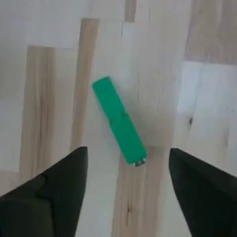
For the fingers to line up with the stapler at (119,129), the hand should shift 0.3 cm left.
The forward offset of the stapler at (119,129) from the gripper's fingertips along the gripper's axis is 6.3 cm.
